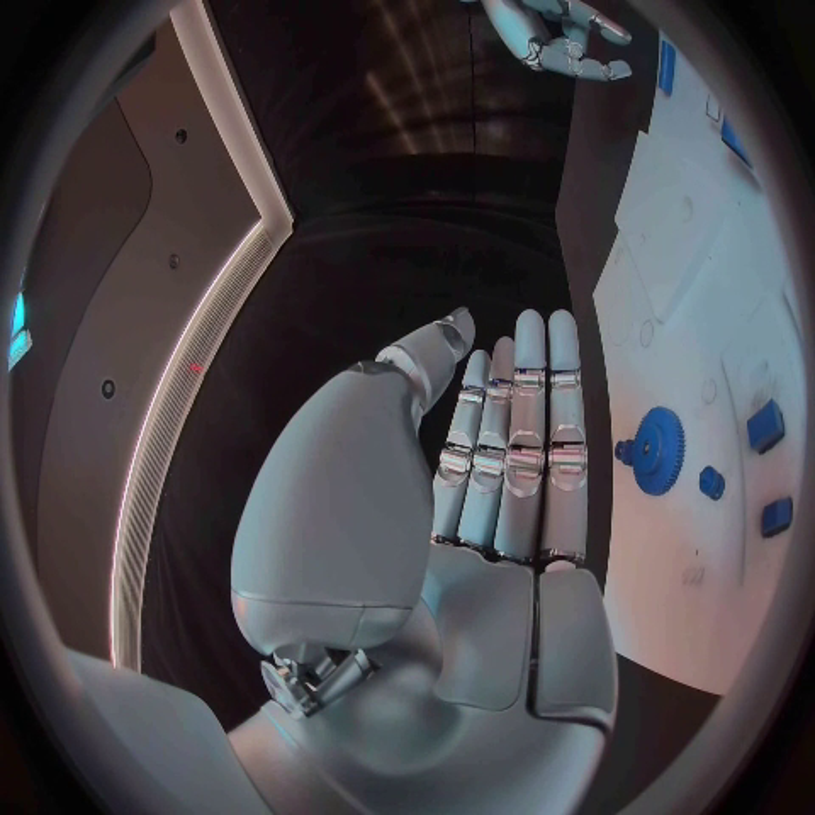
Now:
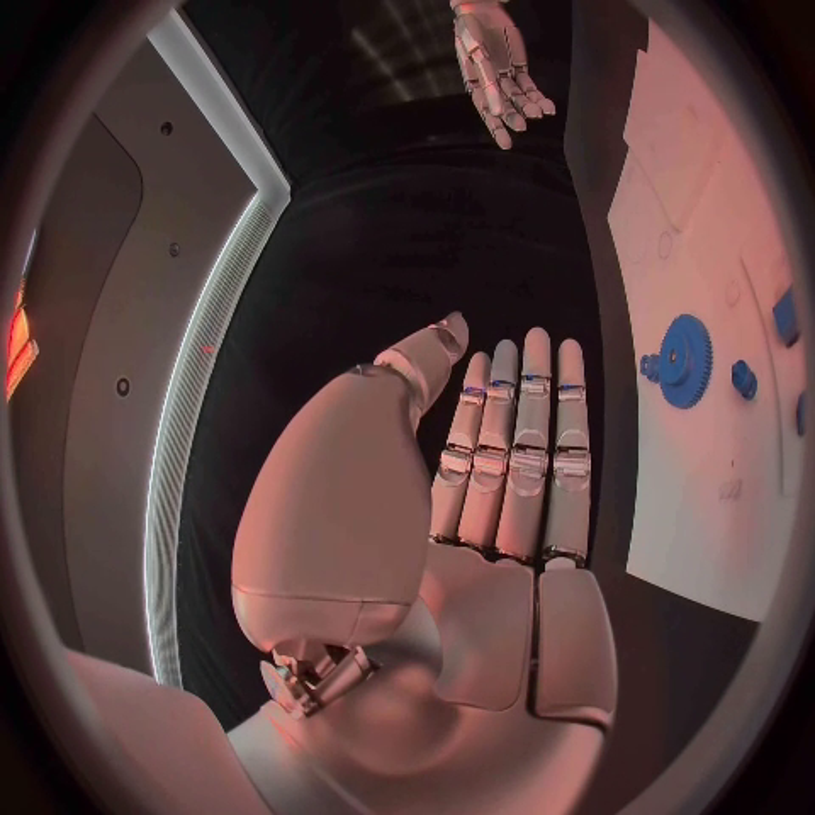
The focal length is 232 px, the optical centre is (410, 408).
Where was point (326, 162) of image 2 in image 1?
[330, 201]
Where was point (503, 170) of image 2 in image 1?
[497, 232]
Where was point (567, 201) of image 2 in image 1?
[558, 264]
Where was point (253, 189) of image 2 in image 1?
[257, 216]
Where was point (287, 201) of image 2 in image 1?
[289, 233]
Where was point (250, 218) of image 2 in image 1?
[251, 244]
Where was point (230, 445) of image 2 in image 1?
[208, 469]
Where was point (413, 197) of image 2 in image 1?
[409, 249]
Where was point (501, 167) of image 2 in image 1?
[495, 228]
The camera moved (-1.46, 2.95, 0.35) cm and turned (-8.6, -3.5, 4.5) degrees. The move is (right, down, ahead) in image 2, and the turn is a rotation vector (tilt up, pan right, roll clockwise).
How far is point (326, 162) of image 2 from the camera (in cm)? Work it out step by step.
Match in image 1: (330, 201)
Lens distortion: too large to triangulate
Depth ≈ 112.9 cm
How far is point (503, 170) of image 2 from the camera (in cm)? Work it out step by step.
Match in image 1: (497, 232)
Lens distortion: too large to triangulate
Depth ≈ 85.2 cm
